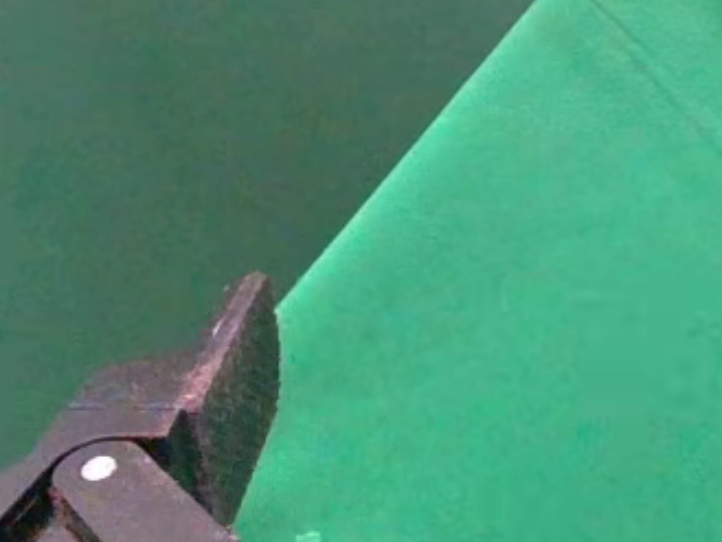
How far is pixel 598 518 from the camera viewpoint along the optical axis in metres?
0.342

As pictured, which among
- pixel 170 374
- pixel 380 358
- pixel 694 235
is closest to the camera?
pixel 170 374

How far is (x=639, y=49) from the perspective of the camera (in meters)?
0.328

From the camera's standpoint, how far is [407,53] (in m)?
0.395

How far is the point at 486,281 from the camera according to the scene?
372 mm

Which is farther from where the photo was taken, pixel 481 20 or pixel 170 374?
pixel 481 20

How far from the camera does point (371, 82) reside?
1.338 feet

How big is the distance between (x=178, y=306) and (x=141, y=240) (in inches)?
1.66

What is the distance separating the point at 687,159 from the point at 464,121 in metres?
0.095

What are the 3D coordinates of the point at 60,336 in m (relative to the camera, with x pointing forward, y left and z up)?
(0.542, 0.156, -0.035)

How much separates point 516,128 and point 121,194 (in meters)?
0.232

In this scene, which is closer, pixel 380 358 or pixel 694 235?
pixel 694 235

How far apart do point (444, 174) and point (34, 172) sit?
269mm

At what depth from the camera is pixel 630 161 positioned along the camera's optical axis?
332 millimetres

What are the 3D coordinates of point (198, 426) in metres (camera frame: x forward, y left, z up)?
(0.124, 0.019, -0.019)

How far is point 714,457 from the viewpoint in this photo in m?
0.314

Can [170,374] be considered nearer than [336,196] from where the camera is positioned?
Yes

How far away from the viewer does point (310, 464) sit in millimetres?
432

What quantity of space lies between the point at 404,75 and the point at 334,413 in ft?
0.484

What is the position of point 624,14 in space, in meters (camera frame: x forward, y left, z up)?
(0.331, -0.094, 0.093)

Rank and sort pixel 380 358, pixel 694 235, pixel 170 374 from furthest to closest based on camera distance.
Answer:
pixel 380 358 → pixel 694 235 → pixel 170 374

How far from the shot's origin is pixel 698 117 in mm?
315
